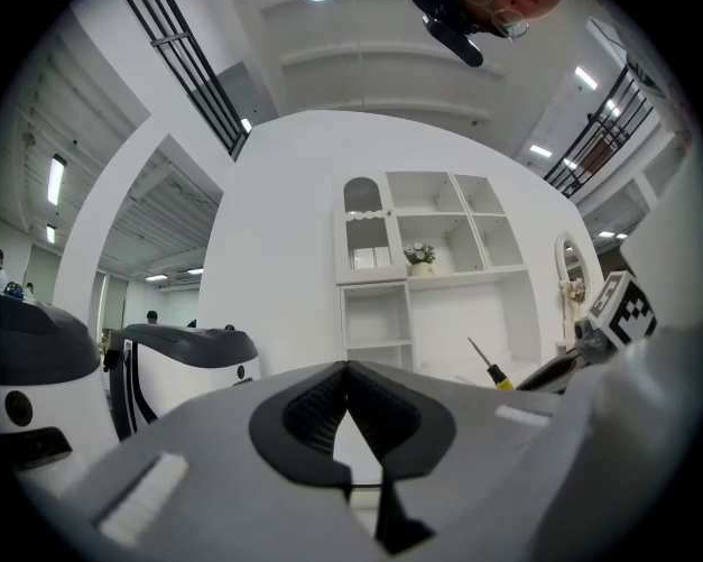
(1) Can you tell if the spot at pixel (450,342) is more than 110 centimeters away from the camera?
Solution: No
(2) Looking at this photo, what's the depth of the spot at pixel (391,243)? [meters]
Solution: 0.717 meters
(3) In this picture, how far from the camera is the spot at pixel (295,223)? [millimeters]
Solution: 1083 millimeters
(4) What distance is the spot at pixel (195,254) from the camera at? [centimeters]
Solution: 264.5 centimeters
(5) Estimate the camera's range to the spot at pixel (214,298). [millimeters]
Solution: 1004 millimeters
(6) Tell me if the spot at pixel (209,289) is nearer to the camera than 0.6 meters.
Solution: No
